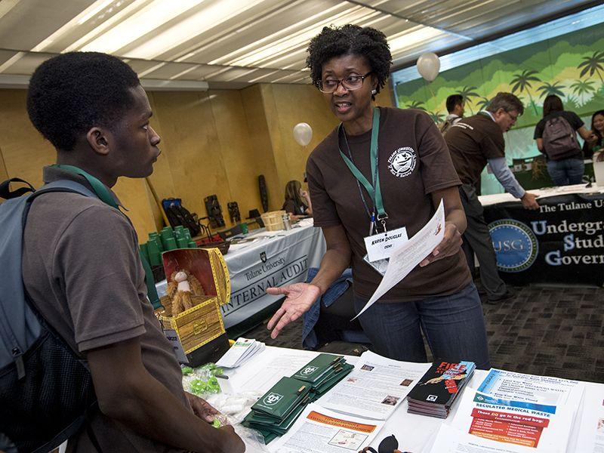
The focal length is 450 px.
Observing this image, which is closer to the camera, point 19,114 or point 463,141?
point 463,141

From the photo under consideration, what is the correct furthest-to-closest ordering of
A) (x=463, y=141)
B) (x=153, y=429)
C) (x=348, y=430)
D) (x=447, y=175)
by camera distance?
(x=463, y=141), (x=447, y=175), (x=348, y=430), (x=153, y=429)

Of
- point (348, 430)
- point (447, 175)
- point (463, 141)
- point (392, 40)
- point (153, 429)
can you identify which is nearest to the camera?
point (153, 429)

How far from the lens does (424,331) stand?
1617mm

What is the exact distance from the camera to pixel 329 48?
1468mm

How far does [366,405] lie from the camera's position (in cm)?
128

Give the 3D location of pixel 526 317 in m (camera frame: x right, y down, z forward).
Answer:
(1.70, 0.69, 3.42)

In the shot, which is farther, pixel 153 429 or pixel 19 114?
pixel 19 114

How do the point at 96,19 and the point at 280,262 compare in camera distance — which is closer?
the point at 96,19

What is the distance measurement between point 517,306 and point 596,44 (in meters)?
5.43

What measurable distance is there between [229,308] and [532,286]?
2.70 m

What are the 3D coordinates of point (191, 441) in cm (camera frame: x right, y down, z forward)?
(-22, 42, 88)

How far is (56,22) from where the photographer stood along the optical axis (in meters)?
3.64

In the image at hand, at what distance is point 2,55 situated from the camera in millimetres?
4164

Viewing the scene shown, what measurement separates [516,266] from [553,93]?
464cm

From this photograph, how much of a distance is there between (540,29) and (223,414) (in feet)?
26.9

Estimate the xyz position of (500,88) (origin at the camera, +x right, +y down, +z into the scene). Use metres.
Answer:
(3.43, -2.38, 7.78)

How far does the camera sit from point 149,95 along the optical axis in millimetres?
6664

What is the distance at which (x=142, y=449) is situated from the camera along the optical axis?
34.1 inches

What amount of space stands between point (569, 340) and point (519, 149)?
5.60 metres

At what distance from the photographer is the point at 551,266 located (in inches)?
153

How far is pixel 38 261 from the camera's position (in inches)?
28.9

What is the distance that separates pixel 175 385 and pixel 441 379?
74 centimetres
